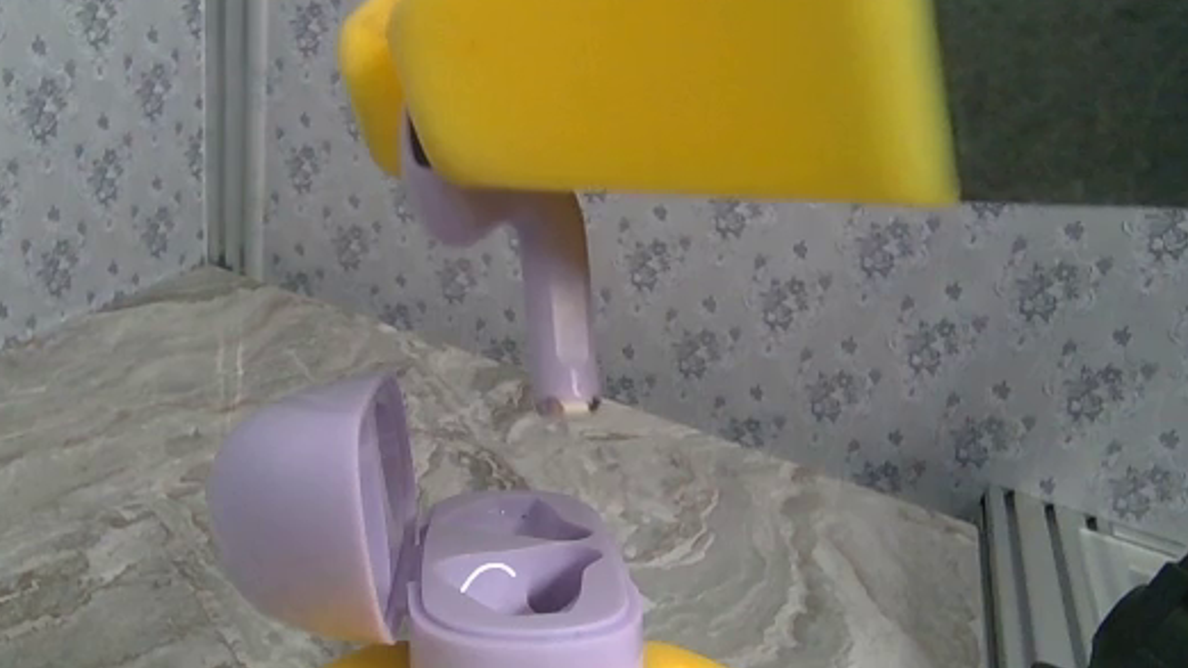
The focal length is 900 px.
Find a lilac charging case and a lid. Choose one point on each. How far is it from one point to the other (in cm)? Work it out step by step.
Lilac charging case: at (509, 589), depth ≈ 7.7 cm
Lid: at (311, 486), depth ≈ 7.1 cm
Gap in the image plane ≈ 1.8 cm
Depth gap = 7.7 − 7.1 = 0.6 cm
Straight-line distance = √(gap in the image plane² + depth gap²) = √(1.8² + 0.6²) = 1.9 cm
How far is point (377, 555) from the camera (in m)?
0.073
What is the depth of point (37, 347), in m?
0.685
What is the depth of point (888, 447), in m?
0.734
